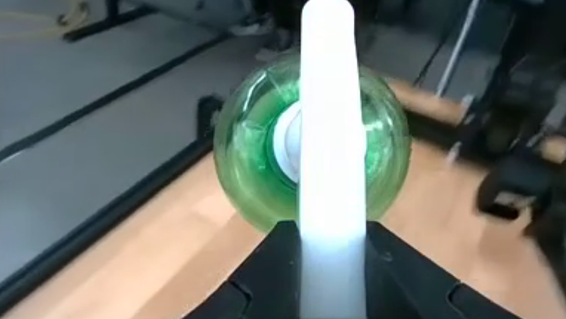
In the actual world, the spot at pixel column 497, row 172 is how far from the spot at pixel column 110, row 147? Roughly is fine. 1.95 m
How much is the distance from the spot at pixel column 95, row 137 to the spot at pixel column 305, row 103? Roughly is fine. 2.20 m
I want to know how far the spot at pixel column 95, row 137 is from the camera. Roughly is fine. 2.14 m
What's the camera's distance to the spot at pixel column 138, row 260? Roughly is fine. 0.53 m
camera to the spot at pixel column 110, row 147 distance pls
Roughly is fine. 2.09 m
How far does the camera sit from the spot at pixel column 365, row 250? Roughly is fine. 0.10 m
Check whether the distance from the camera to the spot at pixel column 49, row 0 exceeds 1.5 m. Yes
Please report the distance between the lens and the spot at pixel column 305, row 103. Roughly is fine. 0.11 m
